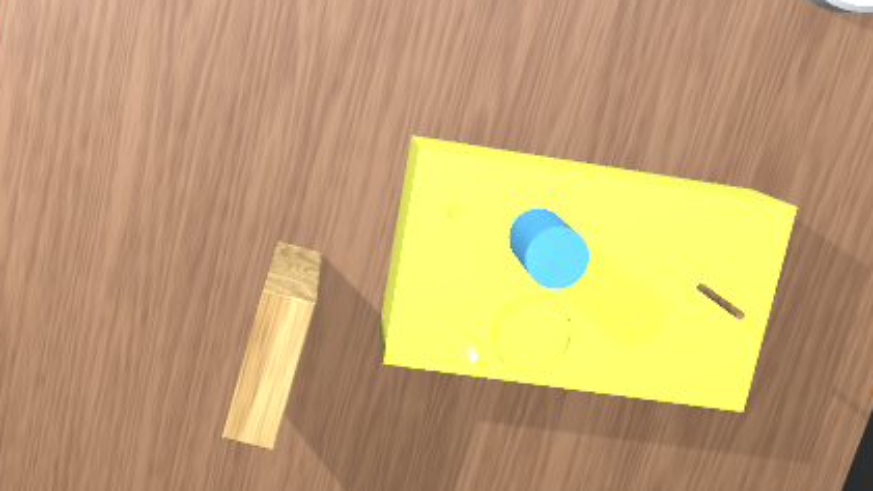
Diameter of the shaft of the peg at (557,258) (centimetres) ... 3.0
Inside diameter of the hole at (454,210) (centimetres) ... 0.9
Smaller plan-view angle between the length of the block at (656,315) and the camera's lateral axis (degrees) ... 10
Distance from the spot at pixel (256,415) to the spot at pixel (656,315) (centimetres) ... 21.1
